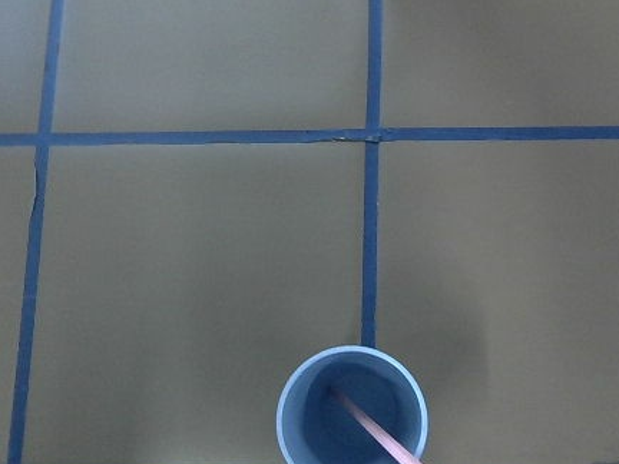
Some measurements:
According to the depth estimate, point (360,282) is 458 mm from the camera.
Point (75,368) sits 465 mm from the camera.
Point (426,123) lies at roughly 469 mm from the camera.
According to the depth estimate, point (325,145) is 472 mm from the camera.
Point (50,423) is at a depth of 461 mm.
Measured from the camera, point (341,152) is 471 mm away.
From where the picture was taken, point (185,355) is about 461 mm away.
